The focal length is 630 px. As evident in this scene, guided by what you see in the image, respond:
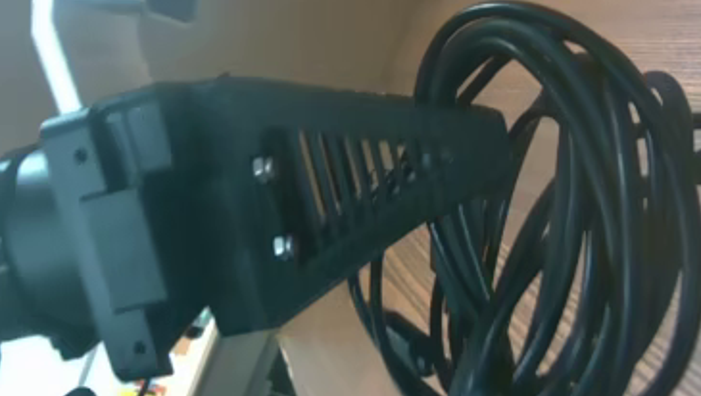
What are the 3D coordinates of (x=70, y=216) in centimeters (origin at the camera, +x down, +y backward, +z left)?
(0.4, -13.1, 6.2)

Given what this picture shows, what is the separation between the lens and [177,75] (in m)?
0.83

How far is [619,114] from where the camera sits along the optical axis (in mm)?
140

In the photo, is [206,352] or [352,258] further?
[206,352]

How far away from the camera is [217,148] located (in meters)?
0.15

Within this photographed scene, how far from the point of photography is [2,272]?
15.7 cm

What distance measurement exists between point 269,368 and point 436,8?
6.263 ft

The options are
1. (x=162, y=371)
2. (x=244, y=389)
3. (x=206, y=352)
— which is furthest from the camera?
(x=244, y=389)

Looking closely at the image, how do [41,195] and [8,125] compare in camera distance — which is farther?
[8,125]

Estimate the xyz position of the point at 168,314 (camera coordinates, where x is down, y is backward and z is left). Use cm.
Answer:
(2.7, -14.1, 4.2)

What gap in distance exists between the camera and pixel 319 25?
84.3 centimetres

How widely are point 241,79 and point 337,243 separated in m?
0.05

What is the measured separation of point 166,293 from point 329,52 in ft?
2.46

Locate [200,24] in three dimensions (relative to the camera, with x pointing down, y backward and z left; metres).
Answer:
(-0.233, -0.817, 0.202)

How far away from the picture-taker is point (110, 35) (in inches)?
6.27

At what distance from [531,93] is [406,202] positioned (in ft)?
1.24

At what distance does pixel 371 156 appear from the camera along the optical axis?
0.16 metres

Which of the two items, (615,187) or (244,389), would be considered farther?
(244,389)

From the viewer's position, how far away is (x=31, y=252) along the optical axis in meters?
0.16

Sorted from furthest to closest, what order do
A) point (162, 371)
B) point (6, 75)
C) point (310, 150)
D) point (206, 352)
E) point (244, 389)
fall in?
point (244, 389)
point (206, 352)
point (6, 75)
point (310, 150)
point (162, 371)

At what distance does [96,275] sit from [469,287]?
0.09 meters

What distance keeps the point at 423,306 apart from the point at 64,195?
451mm

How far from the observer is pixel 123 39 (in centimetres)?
16.3
